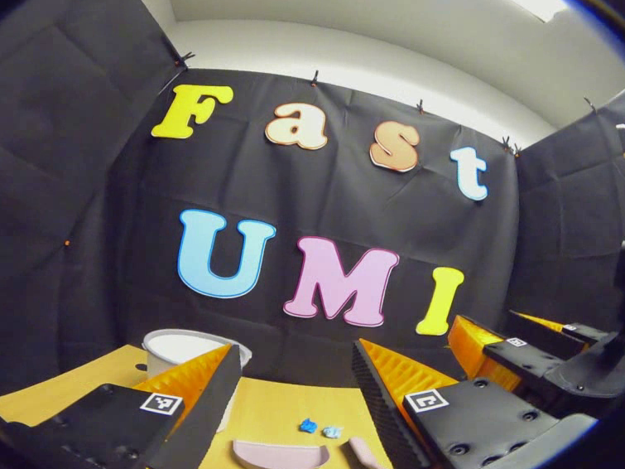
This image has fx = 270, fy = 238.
Depth comparison between the surface at column 194, row 391 and the surface at column 155, row 142: which is farther? Return JSON.
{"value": "surface at column 155, row 142"}
What's the camera's distance to the surface at column 399, row 374? (Unit: cm) Return JSON.
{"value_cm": 9.7}
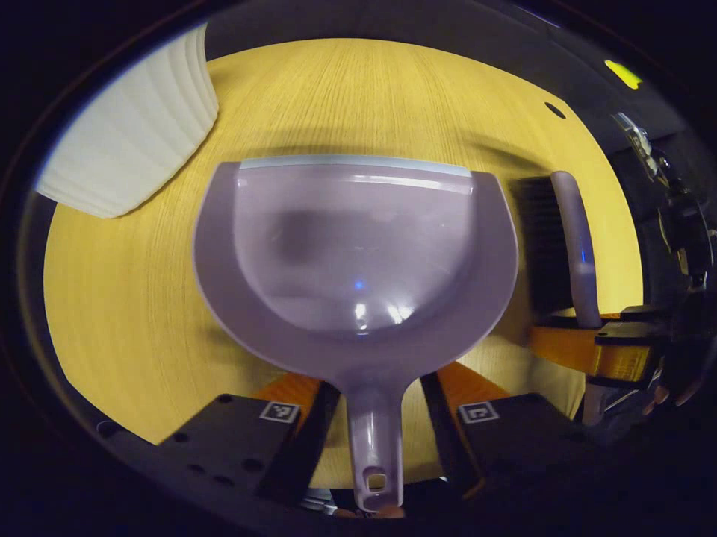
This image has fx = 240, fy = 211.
What's the camera's distance to the dustpan seen at column 356, row 246? (Unit: cm) Return JSON.
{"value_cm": 16.2}
